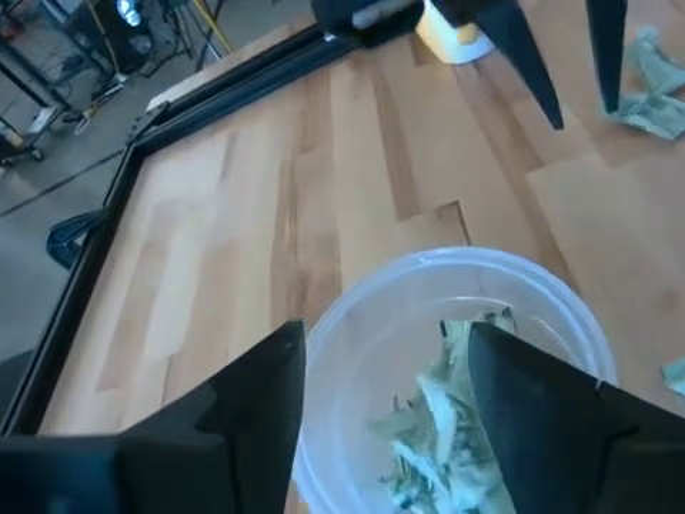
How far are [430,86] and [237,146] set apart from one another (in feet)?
0.695

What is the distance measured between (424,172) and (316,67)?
250mm

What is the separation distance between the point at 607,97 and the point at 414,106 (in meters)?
0.218

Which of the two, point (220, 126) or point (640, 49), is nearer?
point (640, 49)

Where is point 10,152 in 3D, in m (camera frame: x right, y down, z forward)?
(-2.689, -0.849, 3.738)

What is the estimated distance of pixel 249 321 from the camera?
0.325 metres

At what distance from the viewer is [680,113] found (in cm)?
26.0

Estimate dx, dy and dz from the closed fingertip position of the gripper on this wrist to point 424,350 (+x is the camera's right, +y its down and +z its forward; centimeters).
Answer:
(2.5, 2.1, 9.4)

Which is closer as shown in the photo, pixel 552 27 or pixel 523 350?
pixel 523 350

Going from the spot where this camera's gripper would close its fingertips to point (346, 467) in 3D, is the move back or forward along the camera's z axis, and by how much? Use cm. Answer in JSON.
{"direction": "forward", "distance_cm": 5.7}

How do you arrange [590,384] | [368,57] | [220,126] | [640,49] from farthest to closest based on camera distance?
[220,126] > [368,57] > [640,49] > [590,384]

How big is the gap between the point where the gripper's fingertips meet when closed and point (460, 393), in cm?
7.8

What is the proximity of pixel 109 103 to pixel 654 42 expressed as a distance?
4222 mm

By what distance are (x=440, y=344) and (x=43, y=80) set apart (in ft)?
14.975

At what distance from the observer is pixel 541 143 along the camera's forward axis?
299 mm

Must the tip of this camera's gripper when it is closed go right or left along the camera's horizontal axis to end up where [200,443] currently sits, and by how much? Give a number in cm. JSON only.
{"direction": "left", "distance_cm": 2.8}

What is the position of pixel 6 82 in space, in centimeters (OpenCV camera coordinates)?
(-269.4, -140.0, 370.1)

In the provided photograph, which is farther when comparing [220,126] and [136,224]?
[220,126]

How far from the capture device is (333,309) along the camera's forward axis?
182 millimetres

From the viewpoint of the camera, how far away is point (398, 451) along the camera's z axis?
178mm

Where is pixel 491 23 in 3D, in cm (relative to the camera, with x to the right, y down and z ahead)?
(6.1, -9.5, 18.8)

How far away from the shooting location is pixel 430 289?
184 mm

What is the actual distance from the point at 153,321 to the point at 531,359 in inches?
13.78

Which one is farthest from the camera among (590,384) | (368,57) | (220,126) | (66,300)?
(220,126)

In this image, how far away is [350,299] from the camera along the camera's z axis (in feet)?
0.596

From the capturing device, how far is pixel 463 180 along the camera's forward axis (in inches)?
12.26

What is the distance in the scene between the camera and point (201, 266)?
0.393 metres
